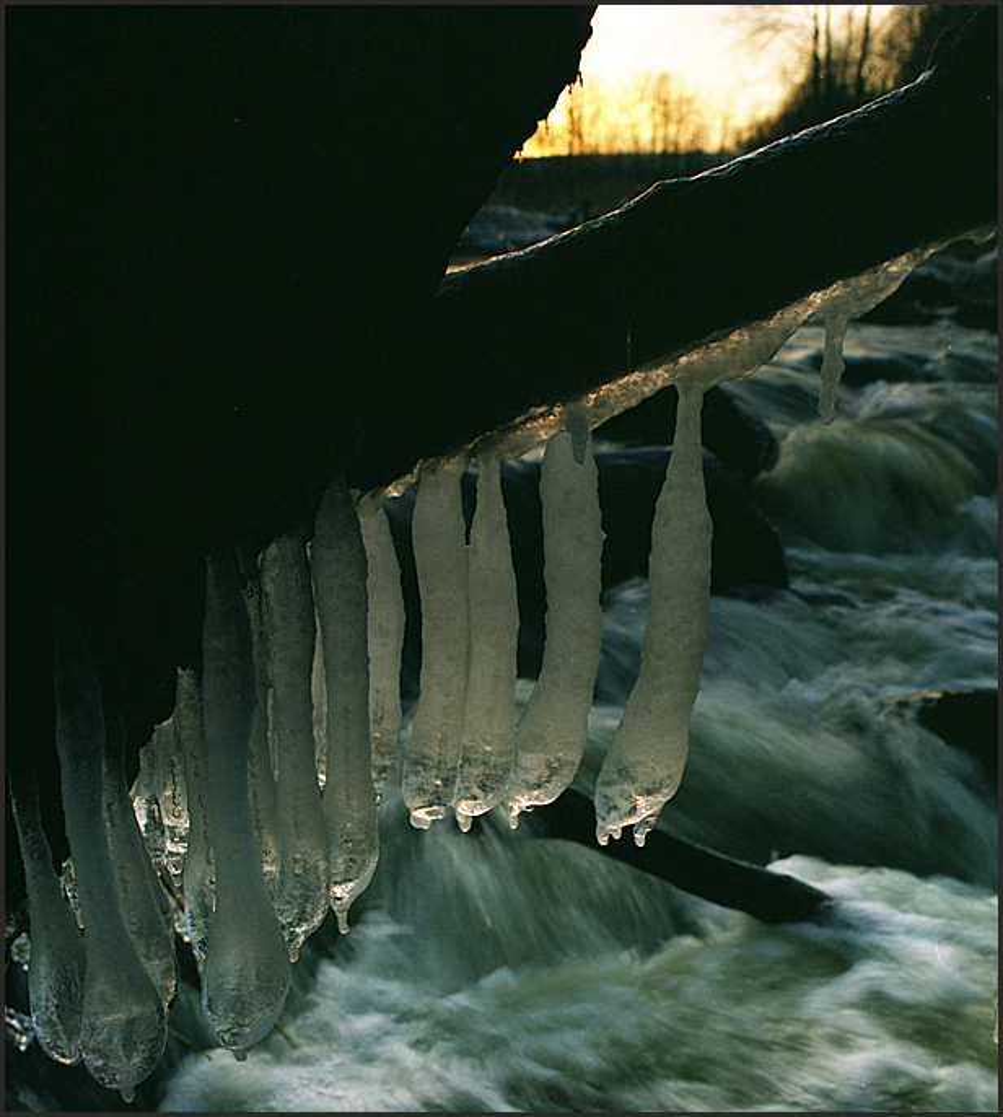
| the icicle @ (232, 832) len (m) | 0.37 |
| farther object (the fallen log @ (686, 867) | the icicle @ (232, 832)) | fallen log |
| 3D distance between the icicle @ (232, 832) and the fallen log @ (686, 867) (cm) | 135 |
